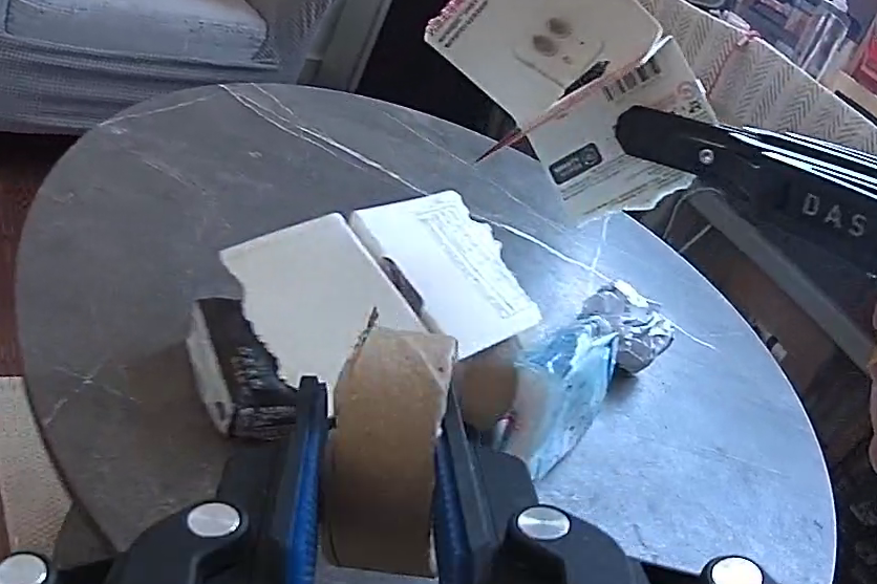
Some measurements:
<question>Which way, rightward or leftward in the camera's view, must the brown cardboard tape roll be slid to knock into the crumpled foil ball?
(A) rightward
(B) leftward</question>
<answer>A</answer>
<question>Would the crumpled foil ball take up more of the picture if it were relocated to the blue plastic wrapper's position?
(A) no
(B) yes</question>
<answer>B</answer>
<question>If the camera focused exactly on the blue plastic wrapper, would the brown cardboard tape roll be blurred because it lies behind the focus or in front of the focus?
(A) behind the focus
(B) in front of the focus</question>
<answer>B</answer>
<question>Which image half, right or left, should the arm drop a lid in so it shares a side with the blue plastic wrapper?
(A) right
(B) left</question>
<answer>A</answer>
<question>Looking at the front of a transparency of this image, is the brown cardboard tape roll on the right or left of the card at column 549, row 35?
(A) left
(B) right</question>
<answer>A</answer>
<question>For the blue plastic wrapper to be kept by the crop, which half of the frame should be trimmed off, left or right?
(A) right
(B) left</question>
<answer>B</answer>
